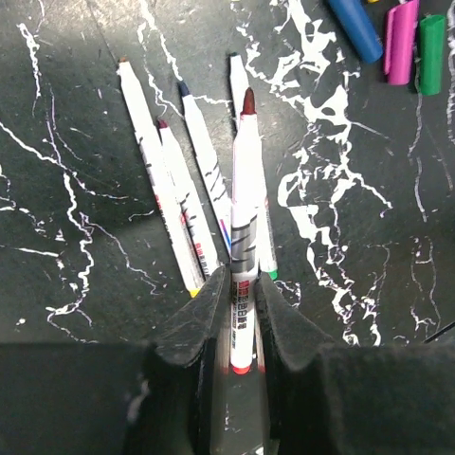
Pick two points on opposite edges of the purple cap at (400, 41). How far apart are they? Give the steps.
Real size ≈ 1.5 cm
Edge pixels: (386, 40), (413, 43)
Size in pixels = √((413 − 386)² + (43 − 40)²) = 27 px
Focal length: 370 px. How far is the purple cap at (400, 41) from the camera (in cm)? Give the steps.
Distance = focal length × real size / size in pixels = 370 × 1.5 / 27 = 20.6 cm
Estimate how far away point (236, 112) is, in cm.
18.7
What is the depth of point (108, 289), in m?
0.20
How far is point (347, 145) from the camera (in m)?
0.22
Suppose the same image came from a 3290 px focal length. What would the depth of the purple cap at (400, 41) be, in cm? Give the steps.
Distance = focal length × real size / size in pixels = 3290 × 1.5 / 27 = 182.8 cm
